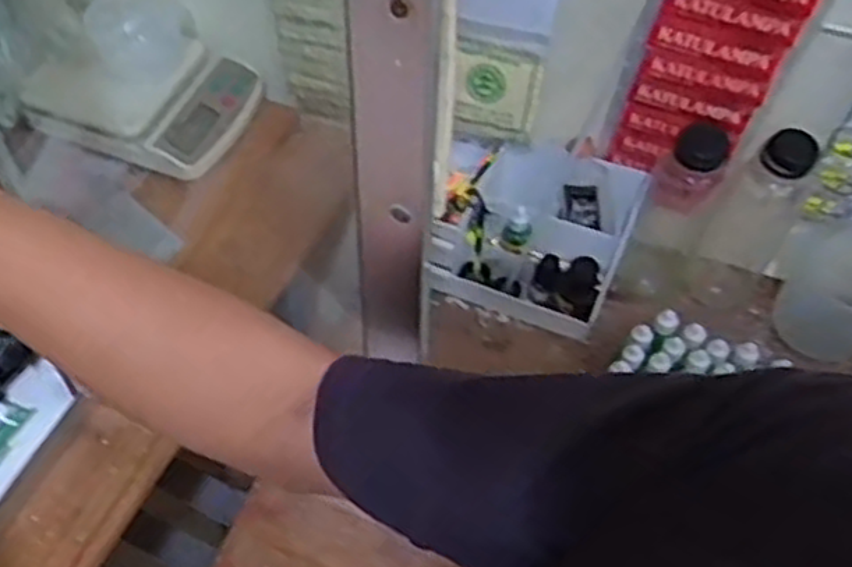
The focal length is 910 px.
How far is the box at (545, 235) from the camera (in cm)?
90.8
